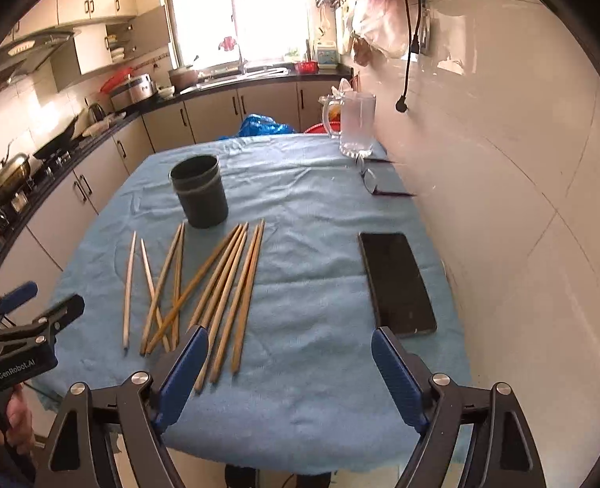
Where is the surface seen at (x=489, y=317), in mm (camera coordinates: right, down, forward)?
(350, 125, 327)

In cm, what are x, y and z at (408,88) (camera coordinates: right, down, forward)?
(32.9, -47.7, 57.0)

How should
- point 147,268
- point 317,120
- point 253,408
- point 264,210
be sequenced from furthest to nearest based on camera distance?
point 317,120, point 264,210, point 147,268, point 253,408

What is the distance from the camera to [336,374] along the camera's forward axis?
8.69 inches

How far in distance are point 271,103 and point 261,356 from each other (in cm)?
149.1

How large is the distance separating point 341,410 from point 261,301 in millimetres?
157

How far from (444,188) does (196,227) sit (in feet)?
1.760

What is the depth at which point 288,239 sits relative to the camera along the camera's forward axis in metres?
0.358

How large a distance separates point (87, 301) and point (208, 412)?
28.8cm

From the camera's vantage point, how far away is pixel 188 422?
17.8cm

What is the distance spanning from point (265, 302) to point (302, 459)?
185 millimetres

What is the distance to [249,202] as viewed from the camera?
1.393 feet

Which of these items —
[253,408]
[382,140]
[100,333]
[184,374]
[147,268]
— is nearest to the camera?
[184,374]

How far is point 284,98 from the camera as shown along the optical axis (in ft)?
4.293

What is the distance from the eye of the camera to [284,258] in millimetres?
332

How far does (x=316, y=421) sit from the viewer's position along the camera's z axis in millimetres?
187

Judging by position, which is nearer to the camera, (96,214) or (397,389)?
(397,389)

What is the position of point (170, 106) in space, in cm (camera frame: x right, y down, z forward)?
(-85.1, -94.8, 126.6)

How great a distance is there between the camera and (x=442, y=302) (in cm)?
27.1

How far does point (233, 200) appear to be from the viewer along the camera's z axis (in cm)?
43.1

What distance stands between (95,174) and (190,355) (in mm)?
1409

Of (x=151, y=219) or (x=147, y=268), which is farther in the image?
(x=151, y=219)

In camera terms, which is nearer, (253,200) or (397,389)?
(397,389)
